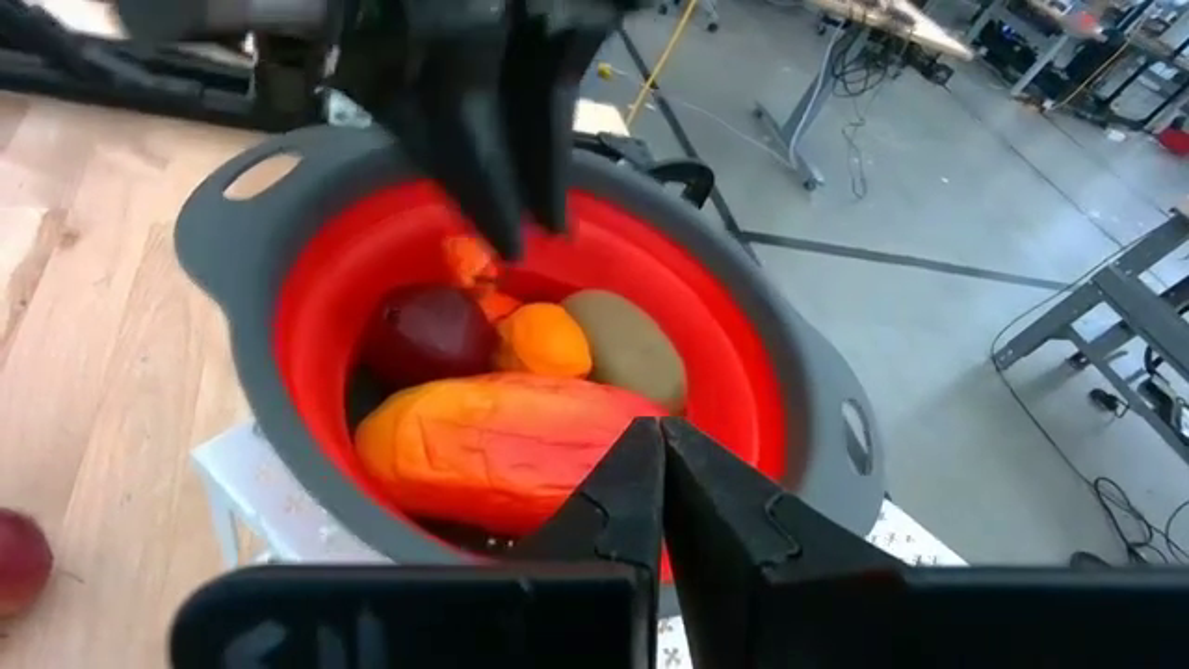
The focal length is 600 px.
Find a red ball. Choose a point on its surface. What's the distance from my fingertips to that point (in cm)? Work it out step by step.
Where the fingertips would meet: pixel (655, 439), depth ≈ 10.9 cm
Red ball: pixel (26, 556), depth ≈ 25.5 cm
Forward = object depth - fingertip depth = 25.5 - 10.9 = 14.6 cm
Right of the fingertips ≈ -25.6 cm
Down from the fingertips ≈ 7.6 cm
Distance = √(forward² + right² + down²) = √(14.6² + (-25.6)² + 7.6²) = 30.4 cm
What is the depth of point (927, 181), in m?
3.580
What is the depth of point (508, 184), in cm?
19.3
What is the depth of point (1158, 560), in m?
2.056
